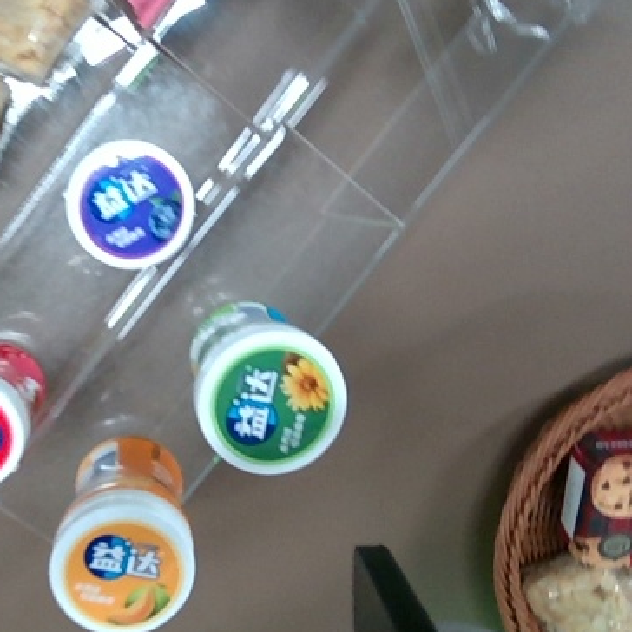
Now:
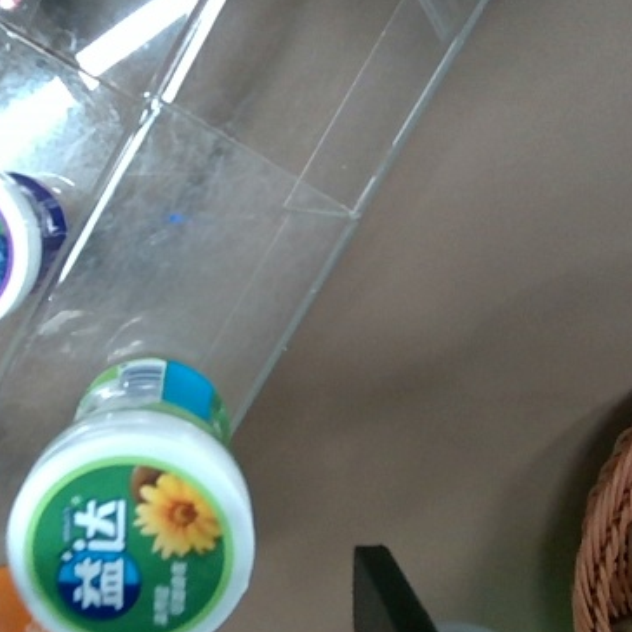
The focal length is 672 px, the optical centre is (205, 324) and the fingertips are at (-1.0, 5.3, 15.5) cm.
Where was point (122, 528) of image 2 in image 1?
[272, 389]
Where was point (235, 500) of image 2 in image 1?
[339, 381]
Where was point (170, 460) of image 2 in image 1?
[307, 351]
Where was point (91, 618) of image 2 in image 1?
[242, 443]
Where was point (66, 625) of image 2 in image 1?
[226, 446]
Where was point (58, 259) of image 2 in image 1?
[198, 223]
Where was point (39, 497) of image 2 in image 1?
[227, 363]
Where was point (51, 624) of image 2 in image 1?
[218, 444]
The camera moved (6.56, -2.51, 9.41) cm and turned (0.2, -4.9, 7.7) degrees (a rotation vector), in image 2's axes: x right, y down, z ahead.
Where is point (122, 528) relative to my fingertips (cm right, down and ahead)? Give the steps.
Match in image 1: (272, 389)
Lens distortion: small
With the camera's turn undone = (272, 389) rotated by (-0.2, 4.9, -7.7) degrees = (339, 379)
Disparity in x = 339 - 122 = 217 px
Pixels from centre = 339 - 205 = 134 px
Depth = (focal length * move right - pixels from centre * move ahead) / disparity = (672 * 6.56 - 134 * 9.41) / 217 = (4408.32 - 1260.94) / 217 = 3147.38 / 217 = 14.5 cm
Right of the camera = (x - centre x) * depth / focal length = (122 - 205) * 14.5 / 672 = -1.8 cm
Down from the camera = (y - centre y) * depth / focal length = (528 - 324) * 14.5 / 672 = 4.4 cm
From the fingertips = (right, down, depth) - fingertips = (-1.8, 4.4, 14.5) - (-1.0, 5.3, 15.5) = (-0.8, -0.9, -1.0) cm
Between the fingers? maybe
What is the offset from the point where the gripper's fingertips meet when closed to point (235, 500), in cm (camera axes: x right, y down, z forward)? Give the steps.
Match in image 1: (339, 381)
Lens distortion: small
With the camera's turn undone = (339, 381) rotated by (-0.2, 4.9, -7.7) degrees = (407, 362)
Disparity in x = 407 - 235 = 172 px
Pixels from centre = 407 - 205 = 202 px
Depth = (focal length * move right - pixels from centre * move ahead) / disparity = (672 * 6.56 - 202 * 9.41) / 172 = (4408.32 - 1900.82) / 172 = 2507.5 / 172 = 14.6 cm
Right of the camera = (x - centre x) * depth / focal length = (235 - 205) * 14.6 / 672 = 0.7 cm
Down from the camera = (y - centre y) * depth / focal length = (500 - 324) * 14.6 / 672 = 3.8 cm
From the fingertips = (right, down, depth) - fingertips = (0.7, 3.8, 14.6) - (-1.0, 5.3, 15.5) = (1.7, -1.5, -0.9) cm
Between the fingers? maybe
